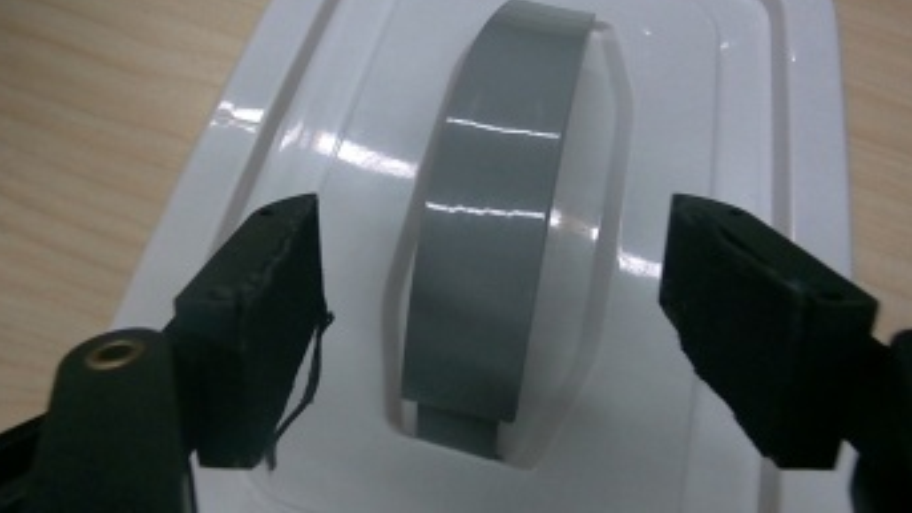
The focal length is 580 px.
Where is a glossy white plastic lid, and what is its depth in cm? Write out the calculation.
Pixel: (708, 107)
Endpoints: (174, 194), (846, 194)
Apparent span = 846 - 174 = 672 px
Real span ≈ 18.7 cm
Depth = focal length × real span / apparent span = 580 × 18.7 / 672 = 16.1 cm
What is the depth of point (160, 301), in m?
0.147
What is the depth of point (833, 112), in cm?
17.1
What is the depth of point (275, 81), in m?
0.175
